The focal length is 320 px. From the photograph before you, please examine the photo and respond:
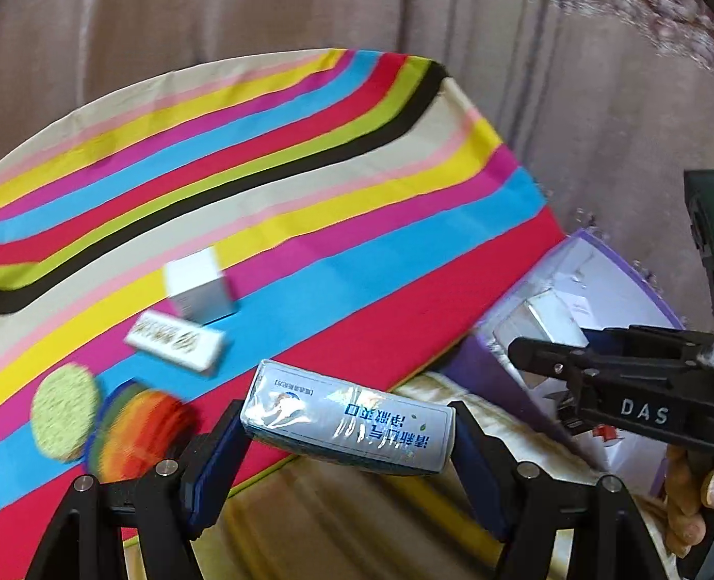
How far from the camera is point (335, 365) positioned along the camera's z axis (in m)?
0.214

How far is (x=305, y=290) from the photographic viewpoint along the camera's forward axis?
0.847 ft

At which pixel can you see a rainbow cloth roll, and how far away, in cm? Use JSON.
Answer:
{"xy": [141, 432], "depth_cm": 13.2}

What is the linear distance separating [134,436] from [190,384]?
64mm

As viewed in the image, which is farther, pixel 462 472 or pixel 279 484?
pixel 279 484

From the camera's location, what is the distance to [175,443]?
0.145 m

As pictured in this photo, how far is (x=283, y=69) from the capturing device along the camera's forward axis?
0.526m

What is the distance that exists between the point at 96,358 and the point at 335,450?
0.772ft

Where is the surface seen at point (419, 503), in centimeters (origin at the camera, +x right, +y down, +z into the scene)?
(3.0, 9.9, 12.2)

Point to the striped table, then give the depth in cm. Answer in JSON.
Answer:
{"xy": [249, 169], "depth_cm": 41.4}

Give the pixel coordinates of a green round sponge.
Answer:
(63, 412)

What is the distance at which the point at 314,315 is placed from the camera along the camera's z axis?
24.2 cm

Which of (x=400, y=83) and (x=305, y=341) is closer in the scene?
(x=305, y=341)

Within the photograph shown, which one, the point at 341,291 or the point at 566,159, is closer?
the point at 341,291

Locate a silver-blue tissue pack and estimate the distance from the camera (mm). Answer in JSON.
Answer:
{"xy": [347, 419], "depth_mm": 95}

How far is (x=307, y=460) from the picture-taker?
0.162m

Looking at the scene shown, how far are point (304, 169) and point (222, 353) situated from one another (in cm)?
29.4

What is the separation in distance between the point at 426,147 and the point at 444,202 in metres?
0.135

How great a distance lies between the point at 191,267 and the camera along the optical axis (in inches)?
8.29

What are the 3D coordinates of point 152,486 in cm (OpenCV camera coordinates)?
(-5.2, 4.9, 5.7)

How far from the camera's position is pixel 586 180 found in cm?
78.6
